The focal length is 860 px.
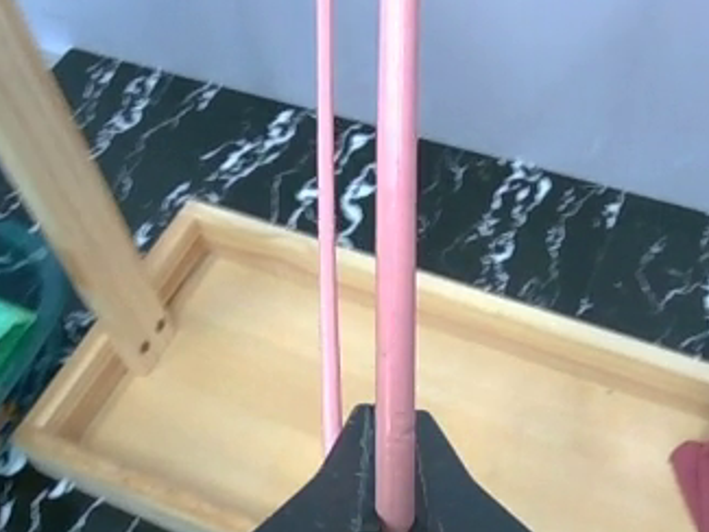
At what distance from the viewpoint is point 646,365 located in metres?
0.578

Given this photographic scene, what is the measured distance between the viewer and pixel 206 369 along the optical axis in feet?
2.181

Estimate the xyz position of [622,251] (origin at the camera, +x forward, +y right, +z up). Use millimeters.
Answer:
(701, 223, 12)

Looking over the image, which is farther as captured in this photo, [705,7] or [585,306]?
[585,306]

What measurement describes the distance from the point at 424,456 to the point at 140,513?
52.6 cm

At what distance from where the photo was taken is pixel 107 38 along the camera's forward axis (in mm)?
900

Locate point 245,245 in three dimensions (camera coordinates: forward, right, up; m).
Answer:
(0.695, -0.087, 0.016)

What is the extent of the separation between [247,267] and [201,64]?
0.838 feet

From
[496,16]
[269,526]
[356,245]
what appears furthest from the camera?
[356,245]

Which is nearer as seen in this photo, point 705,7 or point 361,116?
point 705,7

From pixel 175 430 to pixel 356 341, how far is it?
0.497 feet

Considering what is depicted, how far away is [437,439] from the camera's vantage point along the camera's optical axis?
0.123m

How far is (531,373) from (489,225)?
0.503ft

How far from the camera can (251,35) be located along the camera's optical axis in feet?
2.626

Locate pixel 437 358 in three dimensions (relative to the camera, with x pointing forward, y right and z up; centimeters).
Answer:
(64.8, 6.4, -7.1)

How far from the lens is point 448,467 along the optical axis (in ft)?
0.355

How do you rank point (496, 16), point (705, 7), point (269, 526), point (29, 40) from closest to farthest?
point (269, 526) → point (29, 40) → point (705, 7) → point (496, 16)

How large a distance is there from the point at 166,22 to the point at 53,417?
1.356 ft

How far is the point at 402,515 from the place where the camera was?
9.8 cm

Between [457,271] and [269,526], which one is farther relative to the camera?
[457,271]

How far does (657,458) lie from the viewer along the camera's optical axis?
0.581 meters

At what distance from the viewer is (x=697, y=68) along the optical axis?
619 millimetres

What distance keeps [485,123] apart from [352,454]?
26.37 inches
